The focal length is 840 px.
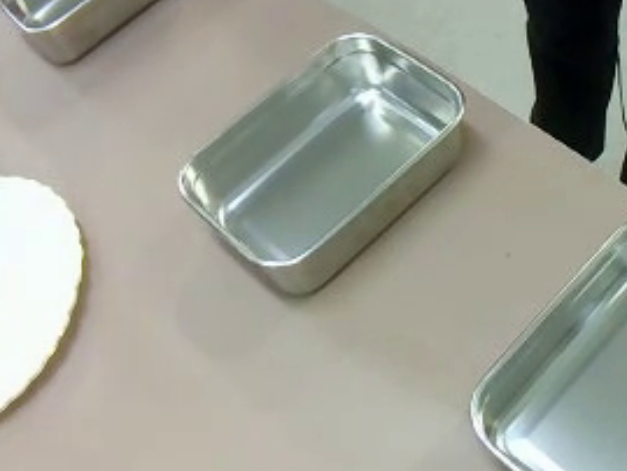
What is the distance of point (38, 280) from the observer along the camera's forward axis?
2.044 feet

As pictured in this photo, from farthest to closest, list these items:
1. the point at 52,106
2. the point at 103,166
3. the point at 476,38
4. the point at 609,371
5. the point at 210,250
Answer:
the point at 476,38, the point at 52,106, the point at 103,166, the point at 210,250, the point at 609,371

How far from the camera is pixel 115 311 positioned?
0.602 m

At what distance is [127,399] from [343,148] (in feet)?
0.791

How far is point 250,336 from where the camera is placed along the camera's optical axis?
563 millimetres

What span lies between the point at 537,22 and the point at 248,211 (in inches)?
29.43

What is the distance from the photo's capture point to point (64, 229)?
0.639 meters

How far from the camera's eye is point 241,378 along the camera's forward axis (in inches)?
21.58

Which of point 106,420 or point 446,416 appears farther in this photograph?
point 106,420

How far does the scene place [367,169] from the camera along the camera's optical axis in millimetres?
613

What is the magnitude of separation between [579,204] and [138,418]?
1.091 feet

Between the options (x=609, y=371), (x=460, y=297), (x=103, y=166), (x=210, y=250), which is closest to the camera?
(x=609, y=371)

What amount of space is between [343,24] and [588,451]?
1.349 feet

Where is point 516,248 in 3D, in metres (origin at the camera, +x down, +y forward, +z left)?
(0.008, 0.550, -0.134)

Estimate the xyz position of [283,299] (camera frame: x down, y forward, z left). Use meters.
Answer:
(0.043, 0.573, 0.021)

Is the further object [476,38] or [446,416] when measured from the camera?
[476,38]

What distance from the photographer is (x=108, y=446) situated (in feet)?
1.785

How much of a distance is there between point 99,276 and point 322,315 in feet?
0.598

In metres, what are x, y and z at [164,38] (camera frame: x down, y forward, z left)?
(-0.179, 0.752, 0.140)

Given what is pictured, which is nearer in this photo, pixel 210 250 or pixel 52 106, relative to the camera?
pixel 210 250

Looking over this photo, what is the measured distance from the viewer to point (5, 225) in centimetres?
66.4

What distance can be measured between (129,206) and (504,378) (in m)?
0.331

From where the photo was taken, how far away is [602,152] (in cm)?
164.9
